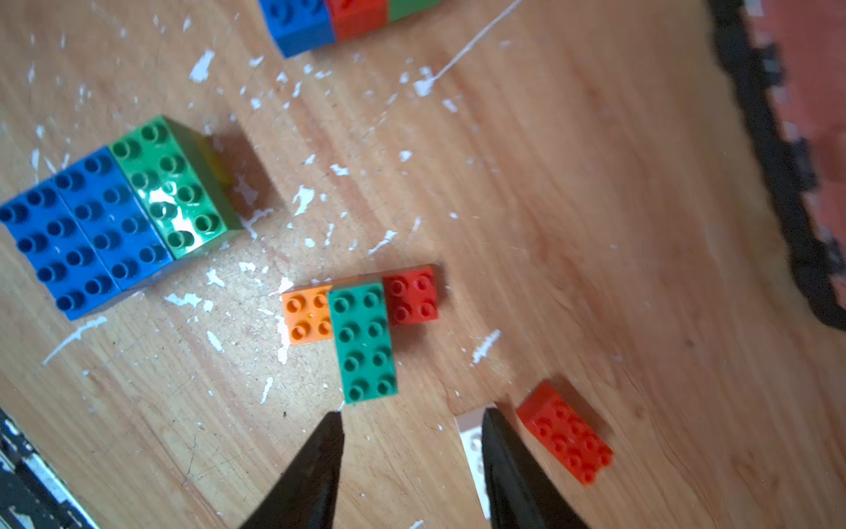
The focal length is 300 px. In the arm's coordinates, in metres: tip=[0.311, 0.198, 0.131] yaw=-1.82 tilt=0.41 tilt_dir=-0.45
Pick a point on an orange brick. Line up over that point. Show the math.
Orange brick: at (304, 303)
Going straight down, the gripper lands at: (402, 324)
Gap right in the picture ≈ -0.062 m
Gap up in the picture ≈ 0.018 m
Picture right, in the arm's axes = (cos(yaw), sin(yaw)) = (cos(-1.82), sin(-1.82)) = (-0.247, -0.969)
Picture up, in the arm's axes = (-sin(yaw), cos(yaw)) = (0.969, -0.247)
Move = gap right × picture right + gap up × picture up = -0.062 × (-0.247, -0.969) + 0.018 × (0.969, -0.247) = (0.033, 0.056) m
Target = tip + move = (0.311, 0.198) + (0.033, 0.056) = (0.344, 0.254) m
Distance to move = √(0.033² + 0.056²) = 0.065 m
Already lined up (within 0.02 m)? 0.065 ≥ 0.02, so no
